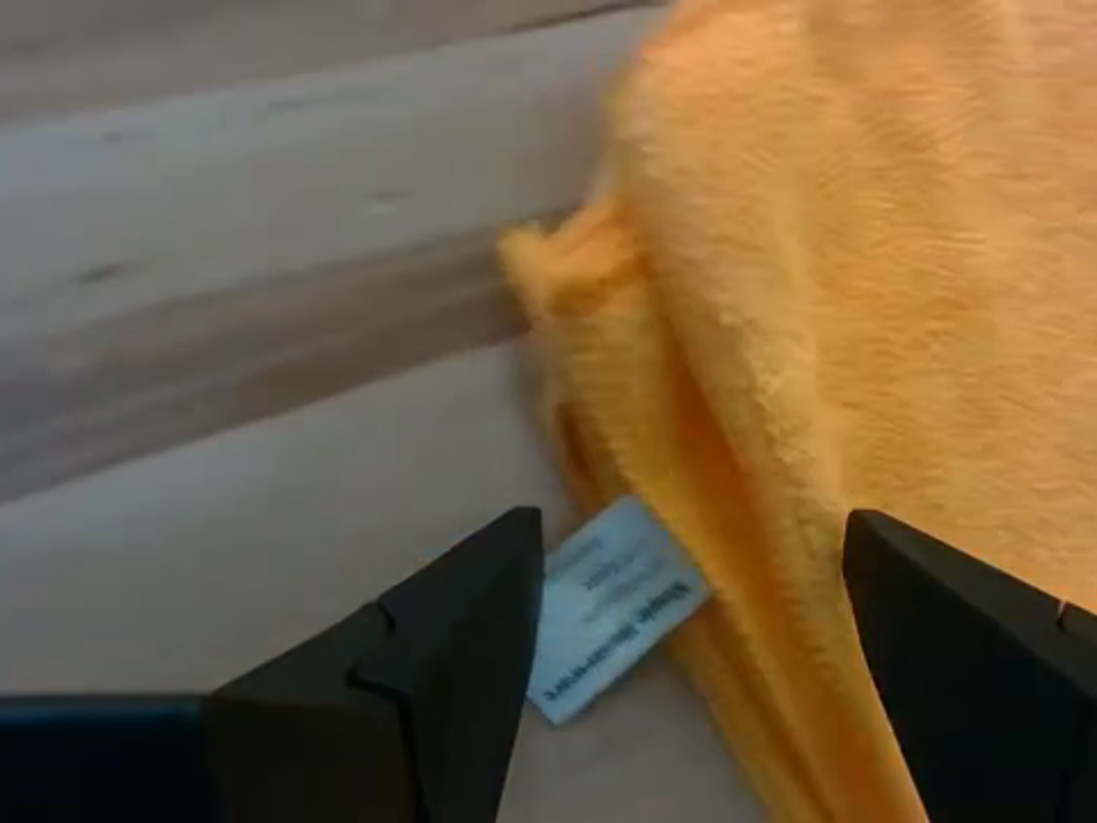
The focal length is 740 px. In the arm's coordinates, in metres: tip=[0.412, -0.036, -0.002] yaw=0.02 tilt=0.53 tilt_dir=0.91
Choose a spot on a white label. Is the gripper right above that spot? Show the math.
White label: at (615, 604)
Spot straight below the gripper: (705, 546)
Offset right in the picture ≈ -0.012 m
Offset up in the picture ≈ -0.008 m
Picture right, in the arm's axes = (cos(yaw), sin(yaw)) = (cos(0.02), sin(0.02)) = (1.000, 0.020)
Picture up, in the arm's axes = (-sin(yaw), cos(yaw)) = (-0.020, 1.000)
Move = offset right × picture right + offset up × picture up = -0.012 × (1.000, 0.020) + (-0.008) × (-0.020, 1.000) = (-0.012, -0.008) m
Target = tip + move = (0.412, -0.036) + (-0.012, -0.008) = (0.400, -0.044) m
Length of the move = √((-0.012)² + (-0.008)²) = 0.014 m
Lined up (within 0.02 m)? 0.014 < 0.02, so yes
